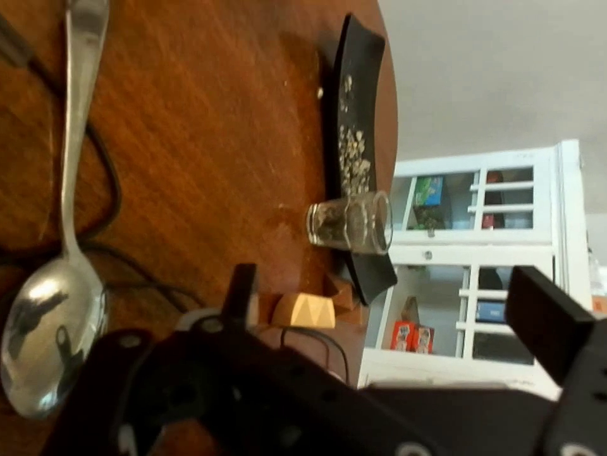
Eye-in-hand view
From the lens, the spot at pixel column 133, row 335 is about 107 millimeters away.
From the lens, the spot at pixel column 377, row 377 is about 1847 millimeters away.
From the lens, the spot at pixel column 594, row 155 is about 2257 millimeters away.
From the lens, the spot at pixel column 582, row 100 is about 2016 millimeters away.
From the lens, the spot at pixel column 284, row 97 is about 373 millimeters away.
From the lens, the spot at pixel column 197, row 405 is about 115 millimeters away.
